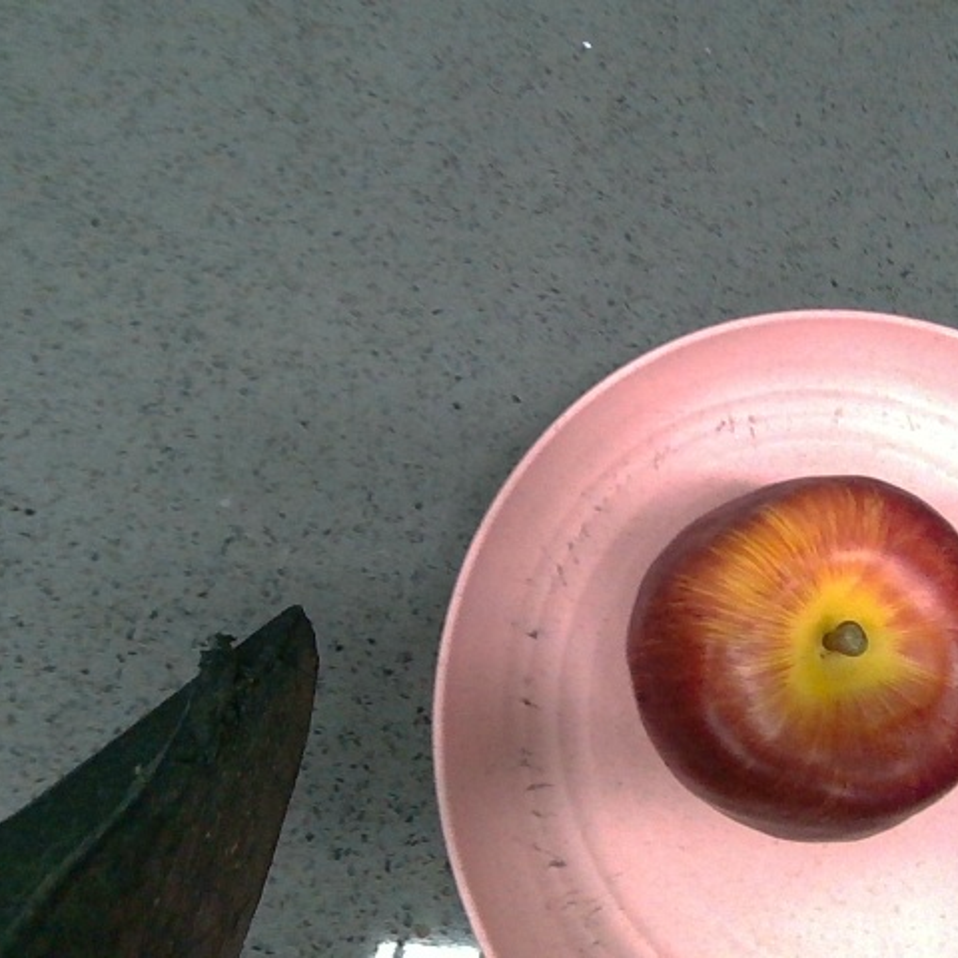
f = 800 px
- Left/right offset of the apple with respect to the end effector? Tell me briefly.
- About 3.8 cm right.
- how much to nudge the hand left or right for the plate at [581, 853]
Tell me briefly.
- 0.6 cm left, roughly.
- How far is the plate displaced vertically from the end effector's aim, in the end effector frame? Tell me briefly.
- Should be 11.3 cm down.
